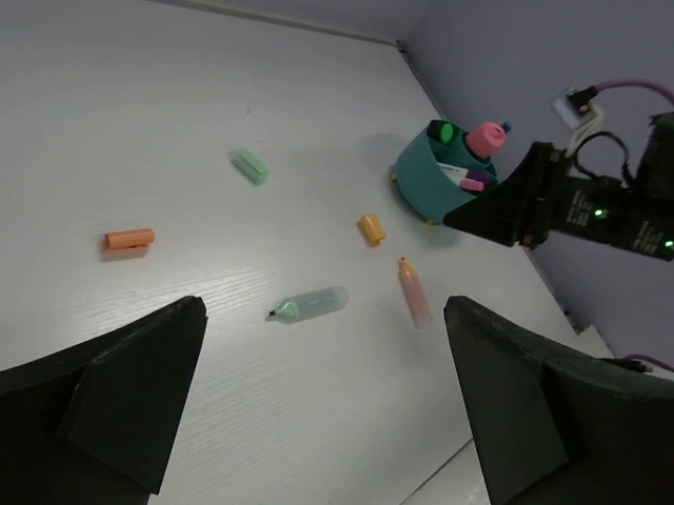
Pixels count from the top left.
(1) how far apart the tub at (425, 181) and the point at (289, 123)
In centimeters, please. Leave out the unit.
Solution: 21.2
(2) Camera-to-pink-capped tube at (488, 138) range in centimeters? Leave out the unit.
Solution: 56.5
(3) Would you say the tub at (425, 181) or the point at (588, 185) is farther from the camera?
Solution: tub at (425, 181)
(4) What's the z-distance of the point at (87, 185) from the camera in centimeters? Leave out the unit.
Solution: 39.2
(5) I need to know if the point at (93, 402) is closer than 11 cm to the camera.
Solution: Yes
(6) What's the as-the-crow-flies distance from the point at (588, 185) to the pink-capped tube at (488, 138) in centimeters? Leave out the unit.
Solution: 22.2
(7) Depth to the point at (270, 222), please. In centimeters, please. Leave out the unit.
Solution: 48.9
